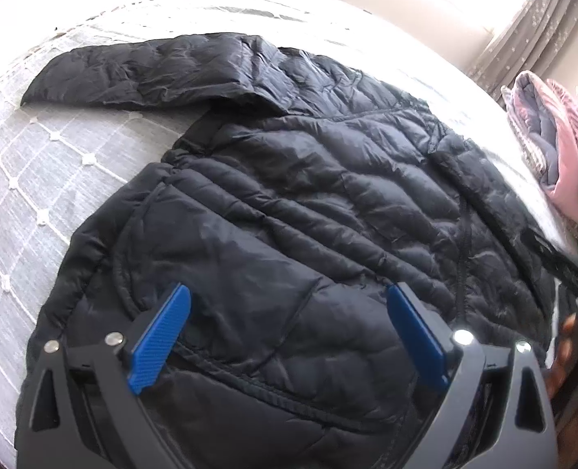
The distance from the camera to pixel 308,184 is 7.2 inches.
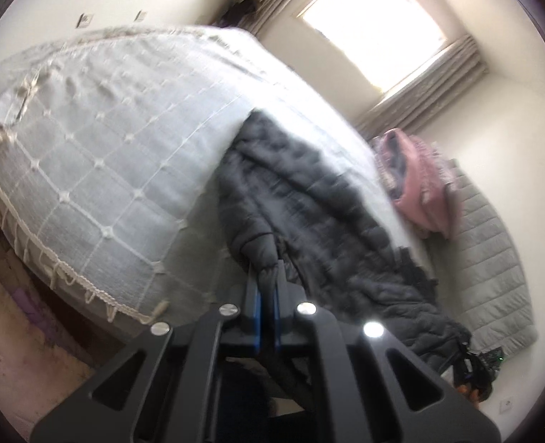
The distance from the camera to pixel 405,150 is 47.6 inches.
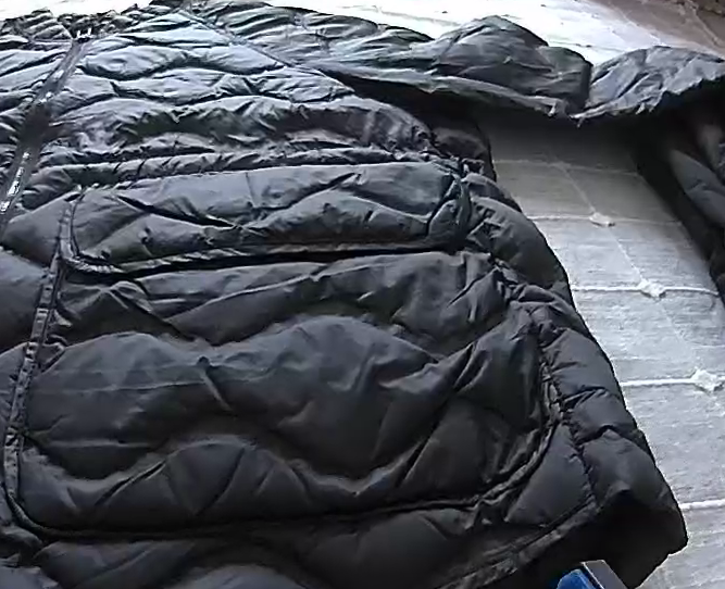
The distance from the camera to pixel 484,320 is 11.2 inches.
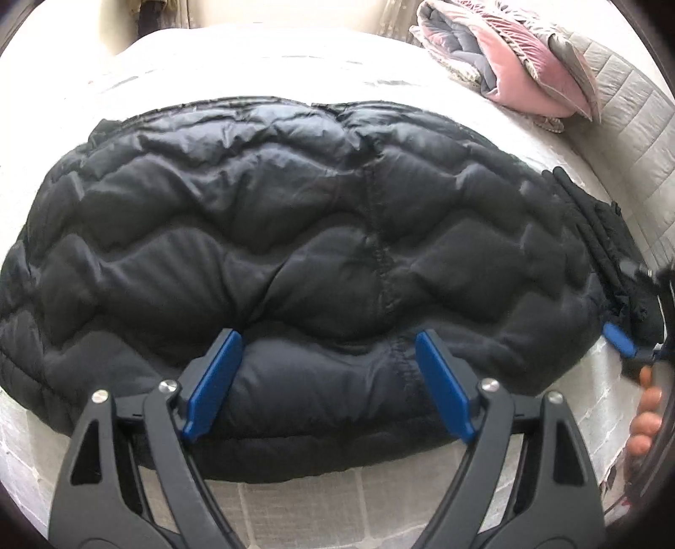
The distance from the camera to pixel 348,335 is 5.6 inches.
